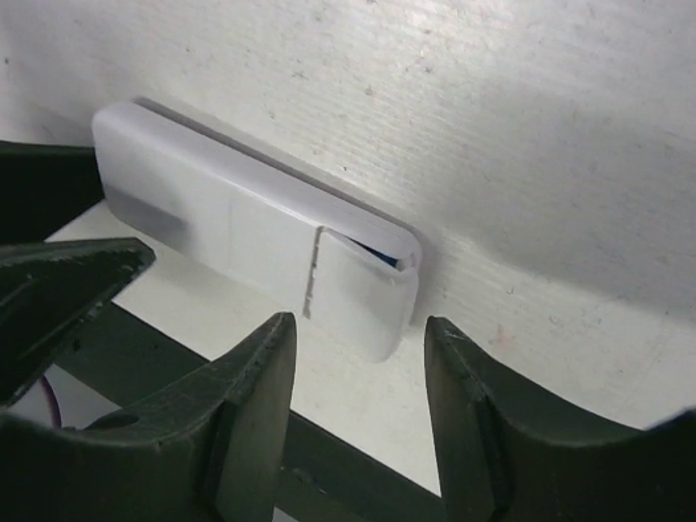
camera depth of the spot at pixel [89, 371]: 41.6 cm.
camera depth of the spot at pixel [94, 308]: 19.2 cm.
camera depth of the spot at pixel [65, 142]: 25.0 cm.
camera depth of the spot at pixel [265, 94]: 17.4 cm.
